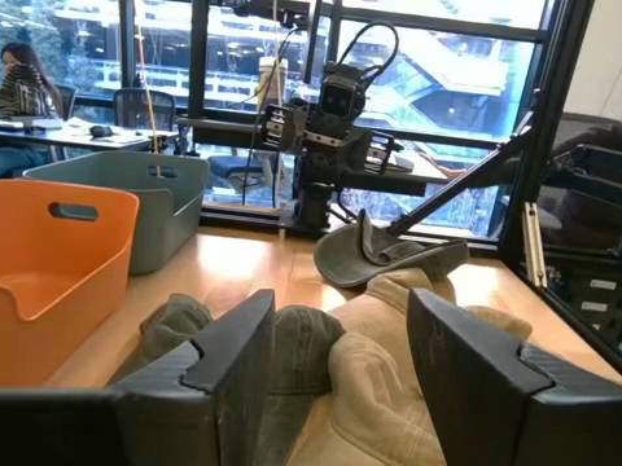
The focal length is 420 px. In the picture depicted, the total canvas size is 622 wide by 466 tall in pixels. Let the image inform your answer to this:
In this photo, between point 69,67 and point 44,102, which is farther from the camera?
point 69,67

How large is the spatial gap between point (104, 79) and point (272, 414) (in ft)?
11.63

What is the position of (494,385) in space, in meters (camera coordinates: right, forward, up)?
(0.029, 0.066, -0.024)

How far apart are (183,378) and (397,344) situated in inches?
13.25

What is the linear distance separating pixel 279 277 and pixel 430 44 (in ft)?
9.94

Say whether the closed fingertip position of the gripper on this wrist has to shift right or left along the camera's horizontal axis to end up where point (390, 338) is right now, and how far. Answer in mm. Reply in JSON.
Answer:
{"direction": "right", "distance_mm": 63}

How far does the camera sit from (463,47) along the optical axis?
10.058 ft

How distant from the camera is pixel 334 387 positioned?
0.31 meters

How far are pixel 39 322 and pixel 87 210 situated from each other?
0.829 ft

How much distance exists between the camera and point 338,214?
0.78 m

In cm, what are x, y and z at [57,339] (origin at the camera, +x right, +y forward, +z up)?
(-19.8, 32.2, -8.4)

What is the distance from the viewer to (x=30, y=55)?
2311 mm

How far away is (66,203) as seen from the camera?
0.50 metres

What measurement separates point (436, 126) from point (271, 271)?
115.95 inches

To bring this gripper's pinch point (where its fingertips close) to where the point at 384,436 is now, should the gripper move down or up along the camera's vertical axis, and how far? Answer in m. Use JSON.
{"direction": "down", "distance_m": 0.105}

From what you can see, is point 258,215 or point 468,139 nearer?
point 258,215

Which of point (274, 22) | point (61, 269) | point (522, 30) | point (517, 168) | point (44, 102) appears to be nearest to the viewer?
point (61, 269)

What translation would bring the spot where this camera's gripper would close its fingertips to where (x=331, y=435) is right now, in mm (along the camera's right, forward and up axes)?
(5, 170, -116)

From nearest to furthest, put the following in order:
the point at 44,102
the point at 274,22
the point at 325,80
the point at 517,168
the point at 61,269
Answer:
the point at 61,269, the point at 325,80, the point at 517,168, the point at 274,22, the point at 44,102

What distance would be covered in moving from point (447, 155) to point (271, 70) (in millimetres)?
2195

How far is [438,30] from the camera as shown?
10.011 ft

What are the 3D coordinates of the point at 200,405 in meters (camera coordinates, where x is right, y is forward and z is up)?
(-0.014, 0.054, -0.023)

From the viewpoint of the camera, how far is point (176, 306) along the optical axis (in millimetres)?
380

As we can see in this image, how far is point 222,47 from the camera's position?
9.970 feet

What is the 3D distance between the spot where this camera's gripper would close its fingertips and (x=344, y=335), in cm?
24.9

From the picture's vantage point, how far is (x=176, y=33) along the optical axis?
123.44 inches

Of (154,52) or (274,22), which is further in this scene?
(154,52)
